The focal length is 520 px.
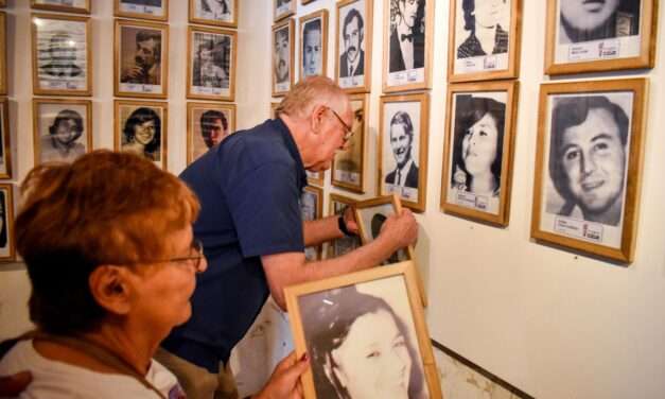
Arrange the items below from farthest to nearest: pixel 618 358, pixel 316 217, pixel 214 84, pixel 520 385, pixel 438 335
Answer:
pixel 214 84 → pixel 316 217 → pixel 438 335 → pixel 520 385 → pixel 618 358

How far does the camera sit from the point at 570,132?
1.09m

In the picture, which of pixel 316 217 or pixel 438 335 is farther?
pixel 316 217

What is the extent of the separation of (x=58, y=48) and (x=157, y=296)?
1930 millimetres

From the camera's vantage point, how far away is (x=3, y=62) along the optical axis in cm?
217

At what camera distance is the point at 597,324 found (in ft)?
3.51

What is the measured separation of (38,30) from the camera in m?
2.23

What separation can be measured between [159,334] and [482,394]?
0.91 m

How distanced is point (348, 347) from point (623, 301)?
55cm

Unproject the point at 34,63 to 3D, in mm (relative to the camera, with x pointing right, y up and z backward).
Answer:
(-1289, 589, -2236)

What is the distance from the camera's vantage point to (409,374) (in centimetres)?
109

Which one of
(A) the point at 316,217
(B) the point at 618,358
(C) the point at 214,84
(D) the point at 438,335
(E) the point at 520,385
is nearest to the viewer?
(B) the point at 618,358

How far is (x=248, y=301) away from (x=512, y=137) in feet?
2.55

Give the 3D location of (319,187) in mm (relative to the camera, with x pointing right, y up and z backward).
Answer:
(-52, 50, -2113)

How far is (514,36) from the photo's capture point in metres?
1.19

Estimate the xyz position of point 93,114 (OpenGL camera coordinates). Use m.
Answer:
(-1.10, 0.39, -2.38)

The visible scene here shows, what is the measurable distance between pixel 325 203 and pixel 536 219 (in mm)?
1030

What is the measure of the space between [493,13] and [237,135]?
2.31ft

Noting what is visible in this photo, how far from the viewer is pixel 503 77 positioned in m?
1.23

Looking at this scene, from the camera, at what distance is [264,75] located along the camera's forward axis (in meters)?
2.64

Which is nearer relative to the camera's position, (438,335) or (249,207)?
(249,207)

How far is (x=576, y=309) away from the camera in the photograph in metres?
1.11

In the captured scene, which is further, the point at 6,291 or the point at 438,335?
the point at 6,291
